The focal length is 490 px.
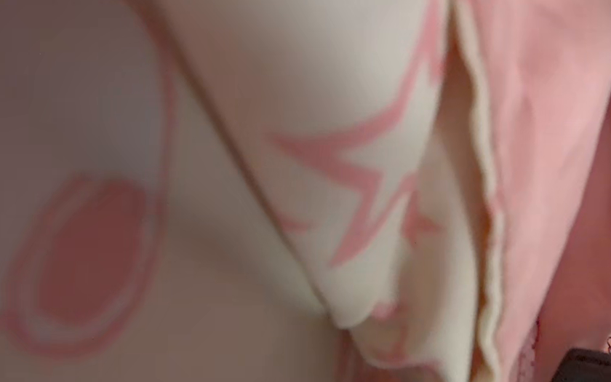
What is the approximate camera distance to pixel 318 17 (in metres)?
0.045

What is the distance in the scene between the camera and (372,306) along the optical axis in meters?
0.072

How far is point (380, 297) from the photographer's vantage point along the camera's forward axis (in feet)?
0.235

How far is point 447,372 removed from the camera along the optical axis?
0.073m
